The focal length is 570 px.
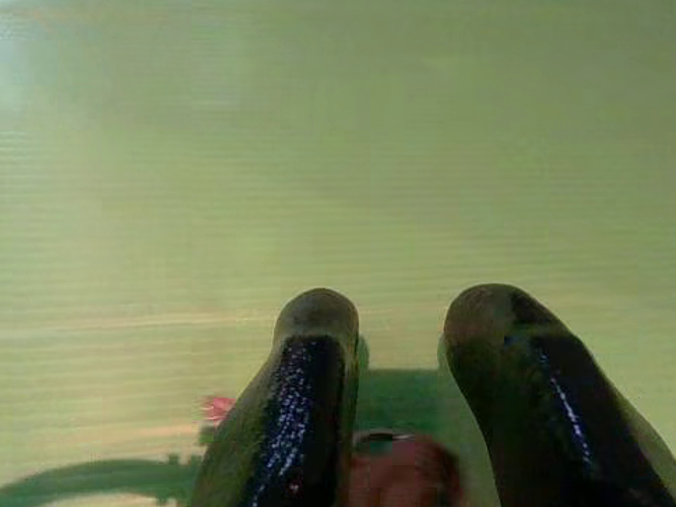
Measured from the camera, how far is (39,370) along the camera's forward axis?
0.357 feet

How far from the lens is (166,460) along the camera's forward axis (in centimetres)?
10.2

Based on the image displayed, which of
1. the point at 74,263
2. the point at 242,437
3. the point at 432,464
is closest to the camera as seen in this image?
the point at 242,437

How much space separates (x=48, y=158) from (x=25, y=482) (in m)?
0.075

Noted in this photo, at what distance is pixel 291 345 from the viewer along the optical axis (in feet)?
0.275

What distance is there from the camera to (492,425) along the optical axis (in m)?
0.088

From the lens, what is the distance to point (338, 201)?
5.31 inches

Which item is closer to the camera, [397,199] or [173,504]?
[173,504]

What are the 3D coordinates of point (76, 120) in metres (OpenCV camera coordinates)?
(-0.065, -0.033, 0.147)

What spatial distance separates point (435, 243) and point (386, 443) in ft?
0.164

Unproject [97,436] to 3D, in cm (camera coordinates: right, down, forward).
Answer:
(-4.3, 3.3, 10.4)

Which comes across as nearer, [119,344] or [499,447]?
[499,447]

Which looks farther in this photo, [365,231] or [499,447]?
[365,231]

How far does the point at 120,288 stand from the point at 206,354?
0.077 ft

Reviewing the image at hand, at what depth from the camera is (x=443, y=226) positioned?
13.3 cm

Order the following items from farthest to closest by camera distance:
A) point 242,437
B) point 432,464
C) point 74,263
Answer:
point 74,263
point 432,464
point 242,437

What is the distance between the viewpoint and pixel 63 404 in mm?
106

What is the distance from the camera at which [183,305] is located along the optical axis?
118mm

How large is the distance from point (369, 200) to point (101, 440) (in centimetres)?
7.6

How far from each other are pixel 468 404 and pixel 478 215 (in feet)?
0.166

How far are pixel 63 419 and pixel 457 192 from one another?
3.87 inches

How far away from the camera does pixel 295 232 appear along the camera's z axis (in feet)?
0.423

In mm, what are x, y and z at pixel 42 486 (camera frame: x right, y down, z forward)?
(-51, 40, 98)
